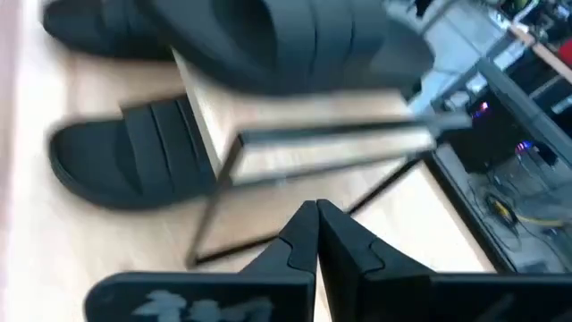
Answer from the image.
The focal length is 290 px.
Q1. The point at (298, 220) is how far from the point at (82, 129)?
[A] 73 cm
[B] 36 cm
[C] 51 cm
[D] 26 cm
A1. D

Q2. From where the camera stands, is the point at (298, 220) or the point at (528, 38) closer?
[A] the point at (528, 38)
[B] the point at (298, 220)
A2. B

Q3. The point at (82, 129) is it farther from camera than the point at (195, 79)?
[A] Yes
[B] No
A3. A

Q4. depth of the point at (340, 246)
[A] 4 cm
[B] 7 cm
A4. B

